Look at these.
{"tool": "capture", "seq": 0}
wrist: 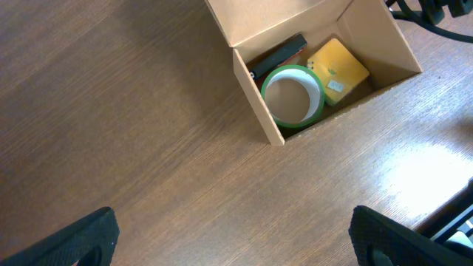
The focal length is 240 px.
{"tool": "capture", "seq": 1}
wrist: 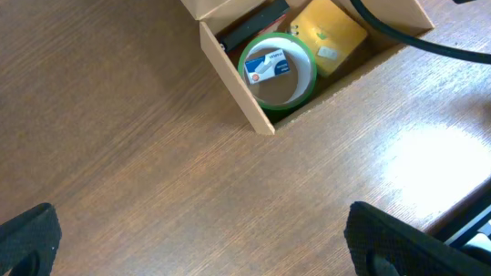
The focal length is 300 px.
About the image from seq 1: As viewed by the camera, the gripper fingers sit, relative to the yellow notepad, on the left.
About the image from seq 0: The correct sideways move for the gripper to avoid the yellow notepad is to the left.
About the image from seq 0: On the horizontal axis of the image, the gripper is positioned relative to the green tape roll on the left.
